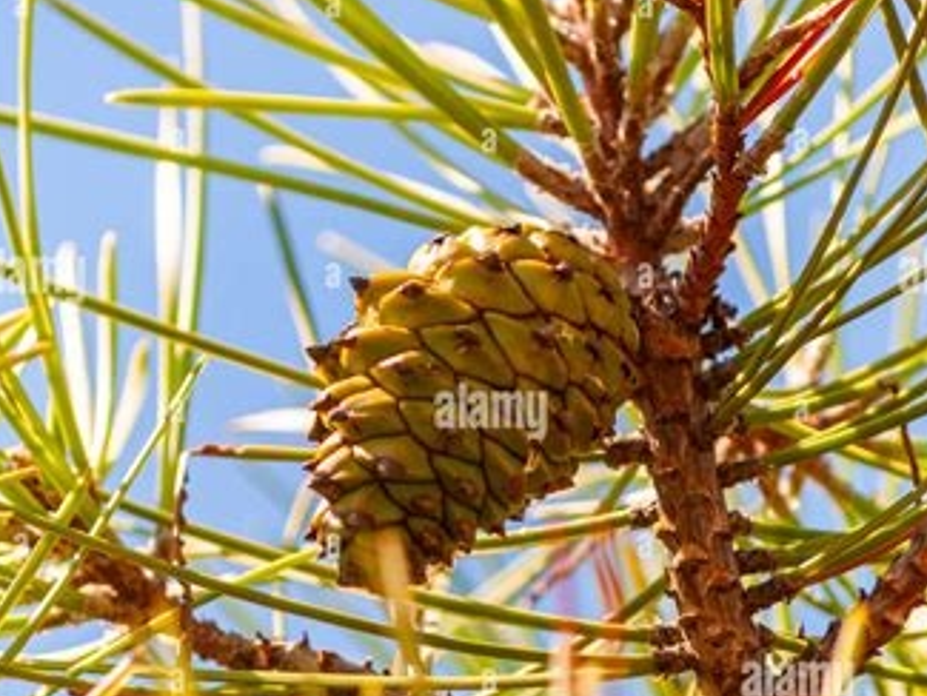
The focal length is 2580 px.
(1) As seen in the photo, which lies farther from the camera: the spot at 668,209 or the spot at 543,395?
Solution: the spot at 668,209
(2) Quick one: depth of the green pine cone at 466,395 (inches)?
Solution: approximately 15.1 inches
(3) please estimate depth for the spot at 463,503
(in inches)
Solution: approximately 15.1 inches
